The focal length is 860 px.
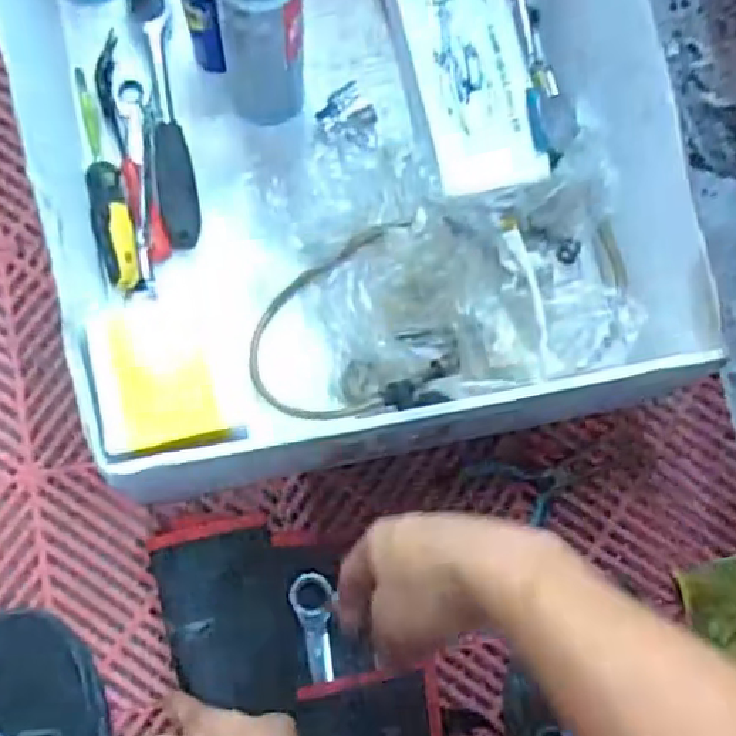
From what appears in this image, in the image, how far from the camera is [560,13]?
77.2 cm

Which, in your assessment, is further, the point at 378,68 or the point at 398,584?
the point at 378,68

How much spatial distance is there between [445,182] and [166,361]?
0.895 feet

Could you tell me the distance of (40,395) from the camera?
27.73 inches

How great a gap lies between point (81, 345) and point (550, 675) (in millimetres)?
380

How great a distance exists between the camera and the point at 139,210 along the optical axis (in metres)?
0.709

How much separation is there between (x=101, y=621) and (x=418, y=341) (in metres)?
0.342

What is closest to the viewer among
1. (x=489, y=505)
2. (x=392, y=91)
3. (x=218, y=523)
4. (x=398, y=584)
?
(x=398, y=584)

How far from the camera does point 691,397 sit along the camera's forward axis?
75.5 cm

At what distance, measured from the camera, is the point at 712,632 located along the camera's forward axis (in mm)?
697

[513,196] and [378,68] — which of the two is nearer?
[513,196]

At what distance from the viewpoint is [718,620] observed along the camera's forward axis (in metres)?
0.700

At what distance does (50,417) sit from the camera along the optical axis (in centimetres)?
70.2

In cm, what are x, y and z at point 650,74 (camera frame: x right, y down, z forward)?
(20.8, -21.5, 67.2)

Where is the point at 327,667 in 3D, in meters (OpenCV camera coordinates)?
(-0.032, 0.236, 0.659)

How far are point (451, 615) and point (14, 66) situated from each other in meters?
0.487

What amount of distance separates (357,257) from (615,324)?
0.699 feet

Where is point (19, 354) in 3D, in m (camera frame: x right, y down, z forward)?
(-0.289, -0.011, 0.706)

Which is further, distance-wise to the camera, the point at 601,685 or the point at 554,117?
the point at 554,117

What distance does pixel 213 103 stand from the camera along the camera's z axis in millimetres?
764

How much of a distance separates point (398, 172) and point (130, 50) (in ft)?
0.835

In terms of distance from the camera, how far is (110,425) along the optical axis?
562mm

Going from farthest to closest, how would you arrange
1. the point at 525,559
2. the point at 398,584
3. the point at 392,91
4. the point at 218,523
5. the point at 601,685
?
the point at 392,91, the point at 218,523, the point at 398,584, the point at 525,559, the point at 601,685
